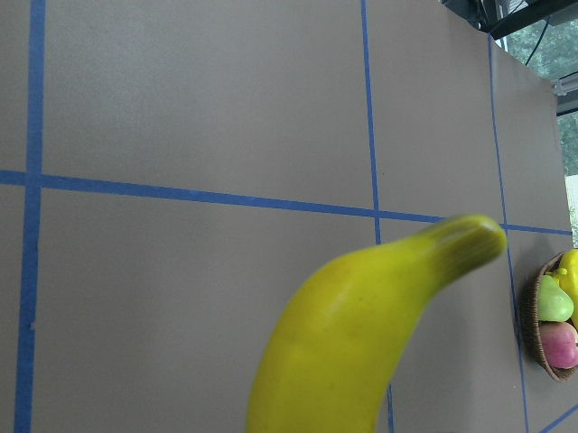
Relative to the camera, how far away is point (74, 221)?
314 mm

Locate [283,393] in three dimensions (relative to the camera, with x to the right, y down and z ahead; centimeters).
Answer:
(-0.2, 5.0, 11.9)

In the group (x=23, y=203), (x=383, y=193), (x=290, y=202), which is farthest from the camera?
(x=383, y=193)

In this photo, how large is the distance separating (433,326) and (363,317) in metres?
0.535

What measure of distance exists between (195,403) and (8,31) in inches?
12.74

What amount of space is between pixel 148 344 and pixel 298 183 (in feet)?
0.747

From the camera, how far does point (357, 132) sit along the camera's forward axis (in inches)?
21.49

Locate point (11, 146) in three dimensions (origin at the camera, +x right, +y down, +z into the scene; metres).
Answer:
(-0.195, -0.050, 0.293)

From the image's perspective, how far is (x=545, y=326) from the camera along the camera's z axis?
758 mm

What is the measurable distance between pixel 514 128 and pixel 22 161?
91.3 centimetres

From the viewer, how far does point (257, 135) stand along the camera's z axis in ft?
1.437

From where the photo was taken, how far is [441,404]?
592mm

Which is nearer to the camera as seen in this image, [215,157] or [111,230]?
[111,230]

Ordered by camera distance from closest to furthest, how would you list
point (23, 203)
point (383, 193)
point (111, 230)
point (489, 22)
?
point (23, 203), point (111, 230), point (383, 193), point (489, 22)

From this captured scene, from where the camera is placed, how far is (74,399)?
0.299 meters

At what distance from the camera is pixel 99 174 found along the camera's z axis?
0.330 metres

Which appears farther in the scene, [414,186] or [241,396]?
[414,186]

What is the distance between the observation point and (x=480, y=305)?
703 millimetres

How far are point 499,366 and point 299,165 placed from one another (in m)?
0.533

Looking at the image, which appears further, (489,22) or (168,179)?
(489,22)

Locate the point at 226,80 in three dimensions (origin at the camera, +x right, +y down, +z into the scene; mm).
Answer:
(-63, -138, 421)

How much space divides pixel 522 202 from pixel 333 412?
35.40 inches

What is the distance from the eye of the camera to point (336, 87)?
1.738 feet
